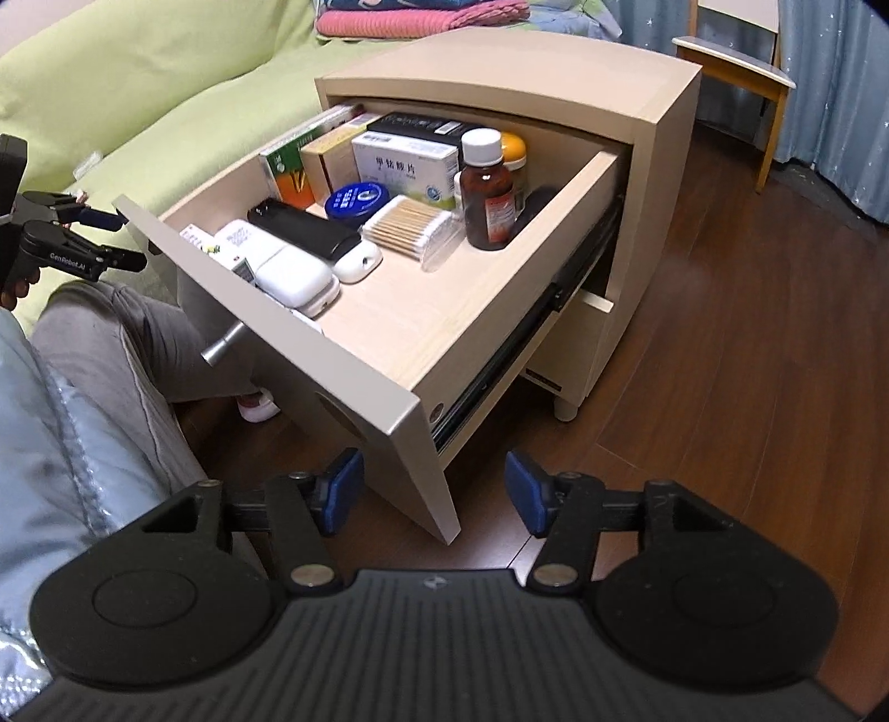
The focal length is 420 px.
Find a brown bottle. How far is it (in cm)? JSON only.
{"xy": [486, 181], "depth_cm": 28.4}
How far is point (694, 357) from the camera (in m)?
0.664
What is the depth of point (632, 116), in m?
0.239
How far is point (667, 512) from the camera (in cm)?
6.9
